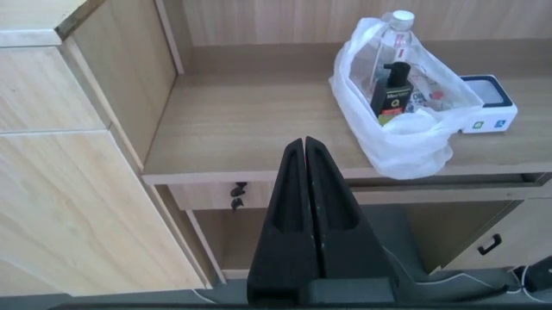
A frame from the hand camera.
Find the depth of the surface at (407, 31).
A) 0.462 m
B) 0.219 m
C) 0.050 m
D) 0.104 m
A
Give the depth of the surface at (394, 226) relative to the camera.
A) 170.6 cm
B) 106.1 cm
B
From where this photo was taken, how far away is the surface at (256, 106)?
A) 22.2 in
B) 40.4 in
A
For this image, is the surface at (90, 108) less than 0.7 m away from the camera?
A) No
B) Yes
B
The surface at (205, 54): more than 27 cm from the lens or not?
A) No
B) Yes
B
